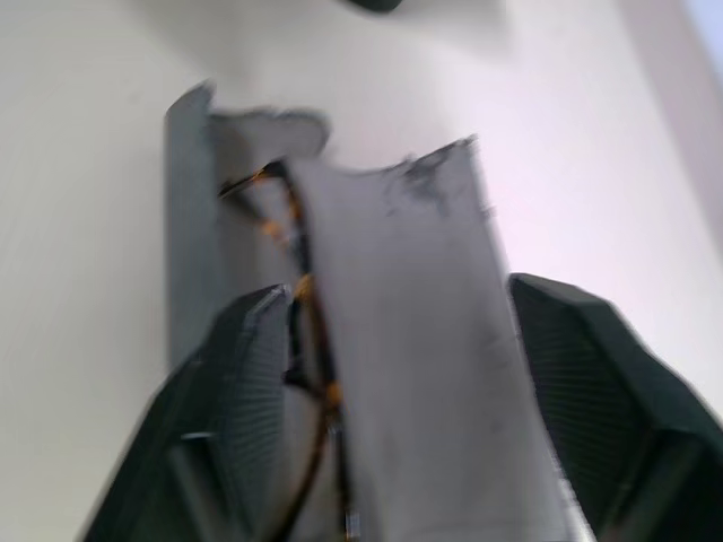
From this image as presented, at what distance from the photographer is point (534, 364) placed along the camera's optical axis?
0.09 m

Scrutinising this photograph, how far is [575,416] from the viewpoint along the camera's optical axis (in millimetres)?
73

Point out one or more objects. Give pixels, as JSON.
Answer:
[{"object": "raised lid", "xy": [412, 340]}]

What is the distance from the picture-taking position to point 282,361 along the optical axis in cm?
9.3

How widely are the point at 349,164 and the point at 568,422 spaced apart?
0.502 feet

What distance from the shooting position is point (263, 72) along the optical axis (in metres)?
0.20

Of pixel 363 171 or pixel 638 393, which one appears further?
pixel 363 171

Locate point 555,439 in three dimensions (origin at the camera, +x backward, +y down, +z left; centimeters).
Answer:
(-8.1, 3.1, -3.7)

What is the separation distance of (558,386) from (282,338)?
5.4cm

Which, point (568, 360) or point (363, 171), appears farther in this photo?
point (363, 171)

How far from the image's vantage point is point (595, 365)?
0.07m

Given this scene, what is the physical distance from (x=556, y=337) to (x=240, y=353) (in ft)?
0.18

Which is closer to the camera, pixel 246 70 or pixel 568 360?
pixel 568 360

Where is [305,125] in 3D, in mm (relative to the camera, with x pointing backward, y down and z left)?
(-181, -59, 20)

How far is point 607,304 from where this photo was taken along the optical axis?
76 millimetres

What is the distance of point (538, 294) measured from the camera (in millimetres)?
88

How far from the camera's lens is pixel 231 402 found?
0.06 meters
